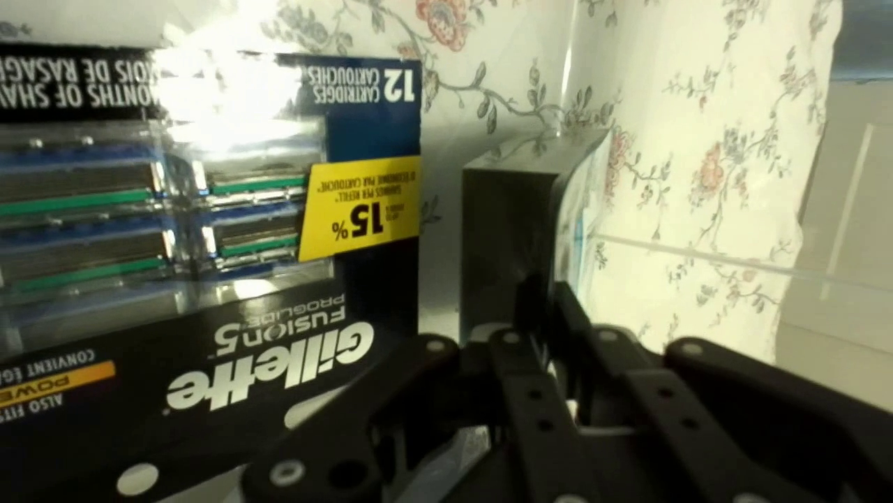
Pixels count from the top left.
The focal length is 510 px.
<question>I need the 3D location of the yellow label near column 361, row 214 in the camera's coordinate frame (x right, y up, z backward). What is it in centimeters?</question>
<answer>(-3.0, 1.4, -17.0)</answer>
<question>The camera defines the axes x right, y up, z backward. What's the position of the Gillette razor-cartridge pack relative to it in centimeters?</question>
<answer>(-6.4, 2.1, -13.7)</answer>
